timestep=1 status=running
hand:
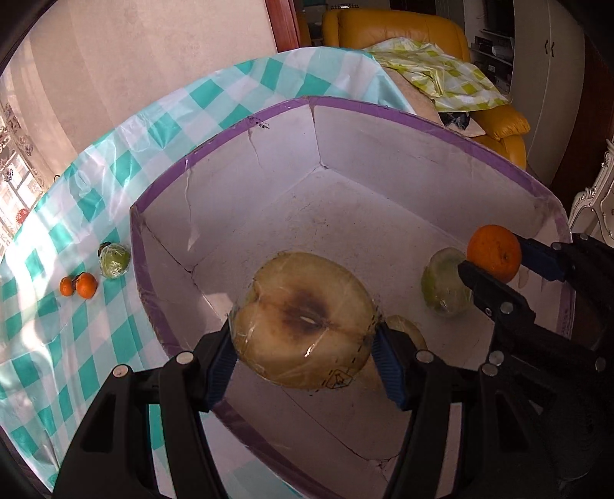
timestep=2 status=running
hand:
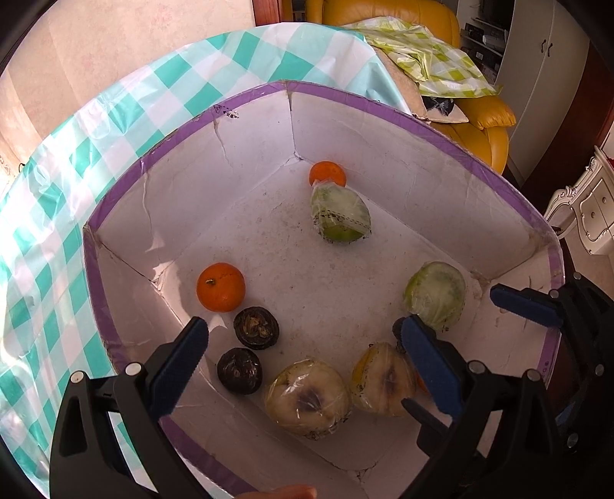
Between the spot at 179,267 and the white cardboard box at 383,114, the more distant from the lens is the spot at 179,267.
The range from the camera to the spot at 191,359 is 3.4 inches.
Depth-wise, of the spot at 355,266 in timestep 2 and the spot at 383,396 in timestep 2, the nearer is the spot at 383,396 in timestep 2.
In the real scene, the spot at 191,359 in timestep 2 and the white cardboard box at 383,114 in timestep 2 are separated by 8.6 inches, point to point.
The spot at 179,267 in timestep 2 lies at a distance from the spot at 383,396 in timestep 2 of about 9.0 inches.
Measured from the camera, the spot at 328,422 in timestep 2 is 5.3 inches away.
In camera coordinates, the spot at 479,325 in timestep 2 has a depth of 7.0 inches.
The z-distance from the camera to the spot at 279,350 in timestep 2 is 7.6 inches.
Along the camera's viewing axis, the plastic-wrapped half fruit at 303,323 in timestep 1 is 3.6 inches out.
